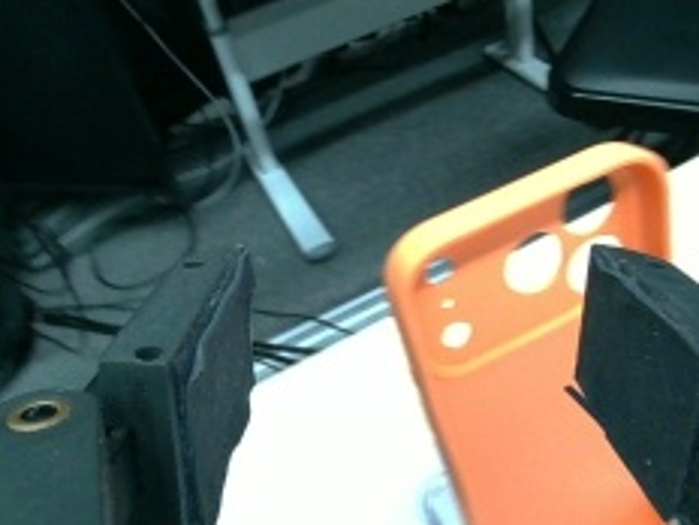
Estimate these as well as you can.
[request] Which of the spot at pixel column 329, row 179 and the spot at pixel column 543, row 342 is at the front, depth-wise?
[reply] the spot at pixel column 543, row 342
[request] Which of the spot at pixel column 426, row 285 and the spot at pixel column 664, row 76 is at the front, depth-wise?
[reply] the spot at pixel column 426, row 285
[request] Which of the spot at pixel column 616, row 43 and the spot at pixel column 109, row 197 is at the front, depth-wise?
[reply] the spot at pixel column 616, row 43
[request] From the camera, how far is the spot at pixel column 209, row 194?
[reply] 1650 mm
